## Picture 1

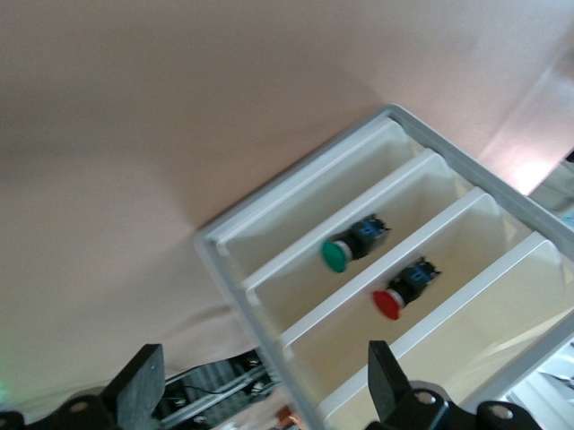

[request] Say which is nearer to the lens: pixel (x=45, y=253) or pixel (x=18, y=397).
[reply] Pixel (x=45, y=253)
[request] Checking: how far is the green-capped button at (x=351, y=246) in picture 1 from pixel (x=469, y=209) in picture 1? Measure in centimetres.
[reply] Around 12.5cm
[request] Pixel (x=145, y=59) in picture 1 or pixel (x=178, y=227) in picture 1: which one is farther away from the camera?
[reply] Pixel (x=178, y=227) in picture 1
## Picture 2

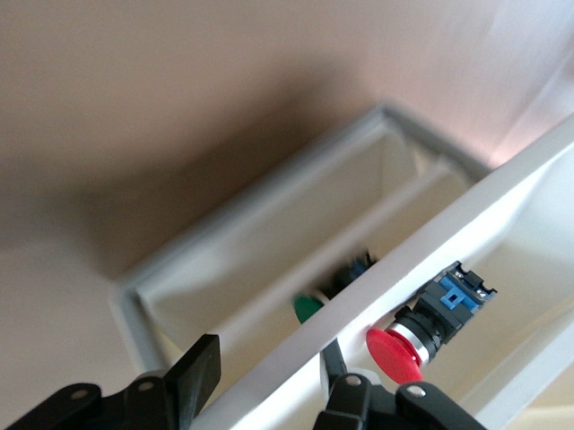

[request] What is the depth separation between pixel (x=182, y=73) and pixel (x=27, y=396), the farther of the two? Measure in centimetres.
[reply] Around 11.0cm
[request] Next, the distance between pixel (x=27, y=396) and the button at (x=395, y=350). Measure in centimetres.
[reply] Around 31.8cm
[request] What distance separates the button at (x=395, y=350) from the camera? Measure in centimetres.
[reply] Around 17.8cm
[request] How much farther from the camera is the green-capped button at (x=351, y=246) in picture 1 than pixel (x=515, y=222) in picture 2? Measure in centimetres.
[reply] 10.1cm
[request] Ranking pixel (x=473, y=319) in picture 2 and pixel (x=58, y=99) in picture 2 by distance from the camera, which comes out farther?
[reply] Pixel (x=473, y=319) in picture 2
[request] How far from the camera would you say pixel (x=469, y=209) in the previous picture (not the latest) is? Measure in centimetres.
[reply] Around 34.6cm
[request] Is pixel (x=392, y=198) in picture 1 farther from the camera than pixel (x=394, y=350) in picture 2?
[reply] Yes
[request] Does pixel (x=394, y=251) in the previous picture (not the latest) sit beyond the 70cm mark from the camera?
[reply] No
